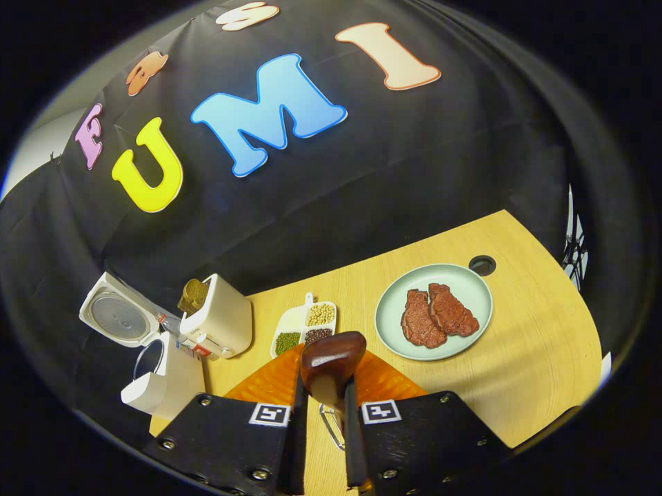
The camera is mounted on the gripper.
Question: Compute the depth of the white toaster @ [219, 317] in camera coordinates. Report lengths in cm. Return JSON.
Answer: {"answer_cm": 45.1}

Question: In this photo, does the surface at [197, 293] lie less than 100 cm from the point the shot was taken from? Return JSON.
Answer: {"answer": true}

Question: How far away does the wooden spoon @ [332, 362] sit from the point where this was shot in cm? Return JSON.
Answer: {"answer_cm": 8.6}

